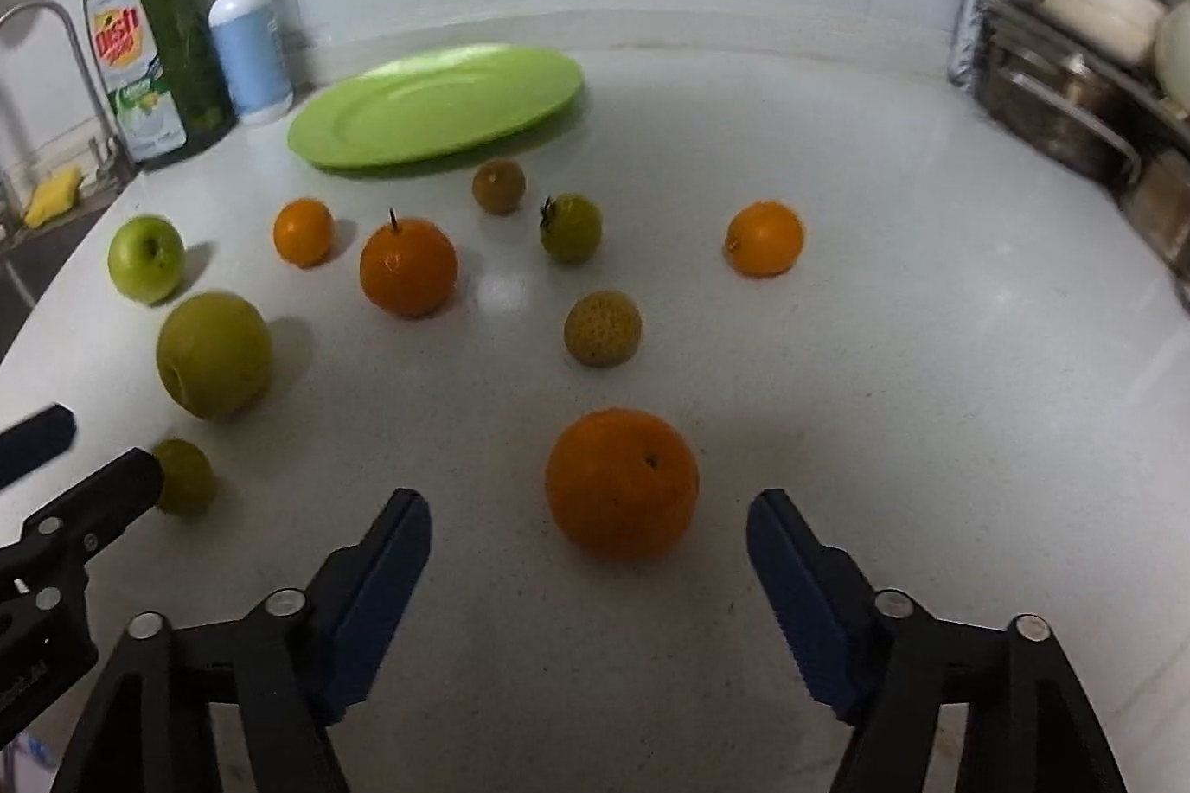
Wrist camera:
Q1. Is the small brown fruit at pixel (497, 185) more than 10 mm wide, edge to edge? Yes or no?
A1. yes

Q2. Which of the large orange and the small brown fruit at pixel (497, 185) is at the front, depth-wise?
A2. large orange

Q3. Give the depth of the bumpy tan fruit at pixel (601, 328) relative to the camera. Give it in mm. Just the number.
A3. 181

